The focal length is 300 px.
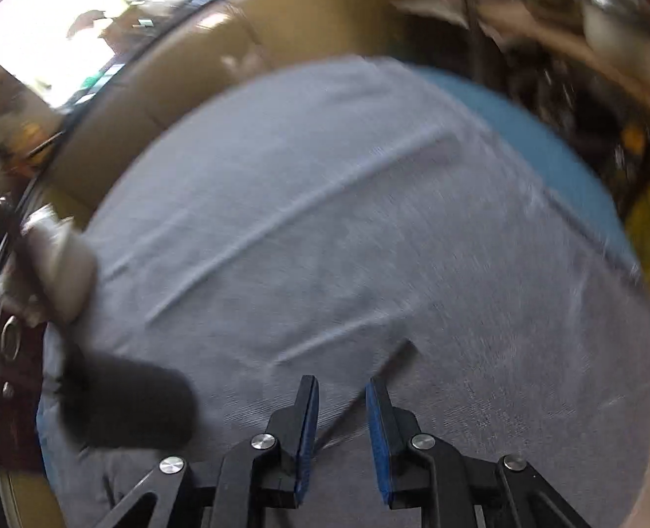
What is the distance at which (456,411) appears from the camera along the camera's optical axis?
0.515 feet

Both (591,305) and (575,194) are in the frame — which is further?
(575,194)

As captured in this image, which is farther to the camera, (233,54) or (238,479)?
(233,54)

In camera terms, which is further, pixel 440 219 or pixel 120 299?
pixel 120 299

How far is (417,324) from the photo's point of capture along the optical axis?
0.19m

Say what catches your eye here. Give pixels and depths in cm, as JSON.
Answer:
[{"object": "black chopstick", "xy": [385, 368], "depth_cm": 18.6}, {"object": "holder", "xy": [132, 400], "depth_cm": 16.1}]

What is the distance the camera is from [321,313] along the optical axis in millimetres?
220

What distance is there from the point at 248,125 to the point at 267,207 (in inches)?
6.82

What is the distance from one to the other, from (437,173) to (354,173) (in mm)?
73

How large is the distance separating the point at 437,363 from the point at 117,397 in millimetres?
215

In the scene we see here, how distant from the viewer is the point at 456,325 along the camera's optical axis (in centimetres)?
17.9

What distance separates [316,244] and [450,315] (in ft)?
0.39

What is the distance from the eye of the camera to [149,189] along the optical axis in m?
0.43

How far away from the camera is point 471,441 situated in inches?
5.71

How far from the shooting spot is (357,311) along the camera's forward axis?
21.0 centimetres

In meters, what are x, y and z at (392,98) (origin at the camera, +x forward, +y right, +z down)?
(0.293, 0.071, -0.185)

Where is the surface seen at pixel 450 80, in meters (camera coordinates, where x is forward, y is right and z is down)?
(0.279, 0.138, -0.217)

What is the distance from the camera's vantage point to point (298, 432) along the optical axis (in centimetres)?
7.9
